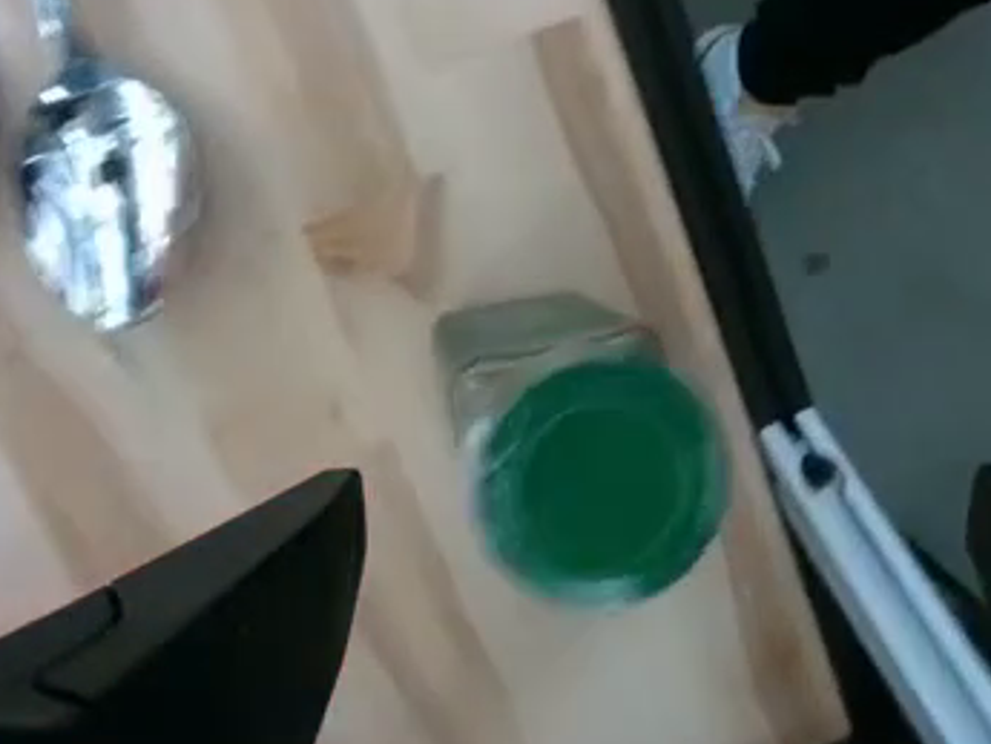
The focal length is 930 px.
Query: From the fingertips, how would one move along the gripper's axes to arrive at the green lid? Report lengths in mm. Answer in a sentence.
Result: In the tool frame, the green lid is offset from the fingertips by 8mm left, 24mm down and 39mm forward.
